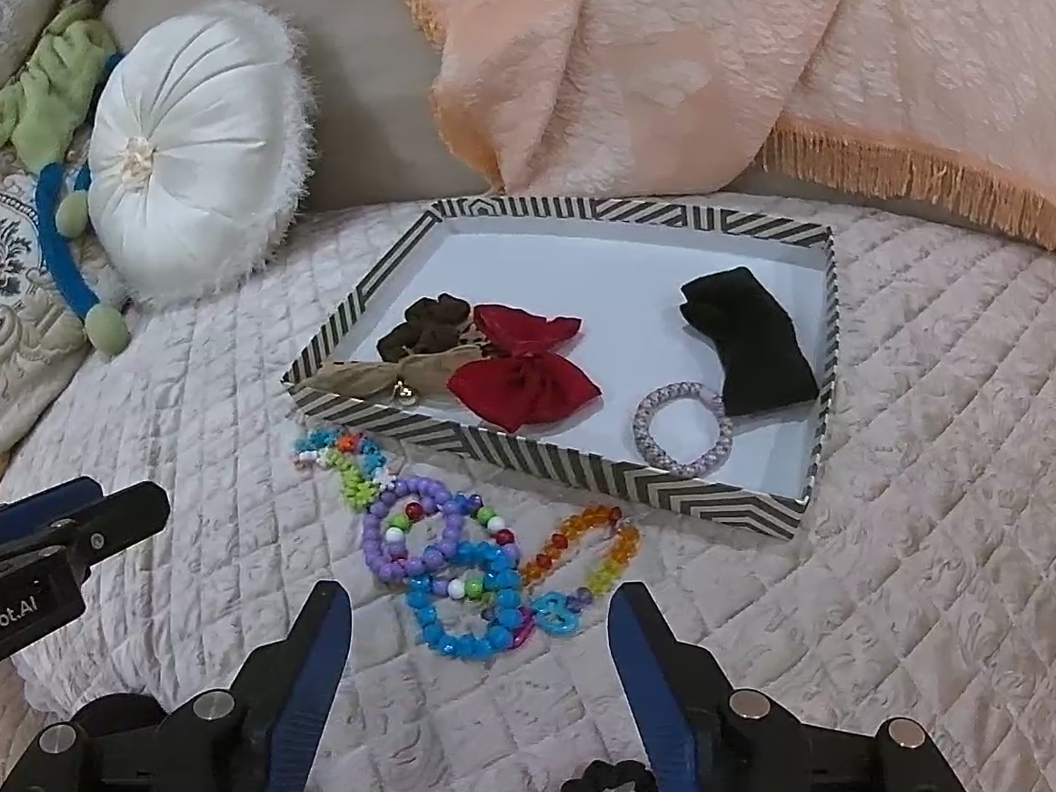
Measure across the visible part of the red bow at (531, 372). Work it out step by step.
Real size ≈ 7.1 cm
Opposite edges: (470, 362), (594, 384)
Apparent size = sqrt((594 - 470)^2 + (384 - 362)^2) = 126 px
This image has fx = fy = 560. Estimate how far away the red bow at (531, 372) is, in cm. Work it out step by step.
Depth = focal length * real size / apparent size = 560 * 7.1 / 126 = 31.6 cm
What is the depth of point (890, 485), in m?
0.229
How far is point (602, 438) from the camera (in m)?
0.301
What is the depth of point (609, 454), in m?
0.293
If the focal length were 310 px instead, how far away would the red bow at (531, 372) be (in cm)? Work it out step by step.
Depth = focal length * real size / apparent size = 310 * 7.1 / 126 = 17.5 cm
